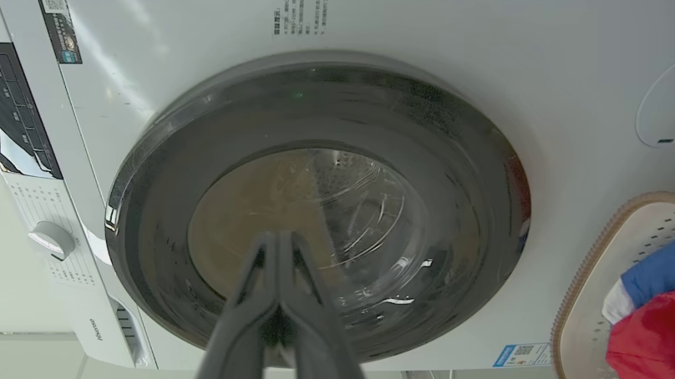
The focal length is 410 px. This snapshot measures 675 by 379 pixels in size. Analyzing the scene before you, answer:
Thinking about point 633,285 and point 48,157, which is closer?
point 48,157

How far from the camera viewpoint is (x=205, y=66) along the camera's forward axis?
1.244ft

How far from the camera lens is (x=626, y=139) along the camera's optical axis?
19.45 inches

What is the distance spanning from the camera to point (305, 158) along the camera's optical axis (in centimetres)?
48.4

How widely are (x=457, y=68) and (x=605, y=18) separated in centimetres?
13.4

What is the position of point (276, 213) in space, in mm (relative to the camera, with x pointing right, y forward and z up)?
(-80, 529, -30)

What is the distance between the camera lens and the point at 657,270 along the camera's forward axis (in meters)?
0.481

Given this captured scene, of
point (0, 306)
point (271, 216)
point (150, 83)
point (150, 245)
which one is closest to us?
point (150, 83)

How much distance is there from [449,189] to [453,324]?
0.783 feet

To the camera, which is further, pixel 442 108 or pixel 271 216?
pixel 271 216

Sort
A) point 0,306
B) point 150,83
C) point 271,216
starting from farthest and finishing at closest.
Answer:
point 0,306 → point 271,216 → point 150,83

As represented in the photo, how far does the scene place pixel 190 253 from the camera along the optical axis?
502mm

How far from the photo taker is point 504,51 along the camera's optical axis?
417 mm

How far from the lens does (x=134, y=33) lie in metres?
0.353

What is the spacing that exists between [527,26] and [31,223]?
23.16 inches

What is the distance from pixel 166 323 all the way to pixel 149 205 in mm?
210

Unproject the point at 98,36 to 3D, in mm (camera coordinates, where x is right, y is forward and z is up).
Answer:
(-212, 350, 138)

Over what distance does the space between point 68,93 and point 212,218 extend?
20.5 cm

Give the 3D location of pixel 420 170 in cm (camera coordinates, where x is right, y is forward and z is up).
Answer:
(8.3, 44.9, 1.9)

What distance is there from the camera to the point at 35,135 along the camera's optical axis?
39.9 centimetres

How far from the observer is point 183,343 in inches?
23.90

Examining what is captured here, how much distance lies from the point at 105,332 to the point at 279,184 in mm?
381

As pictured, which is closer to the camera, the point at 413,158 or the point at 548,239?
the point at 413,158
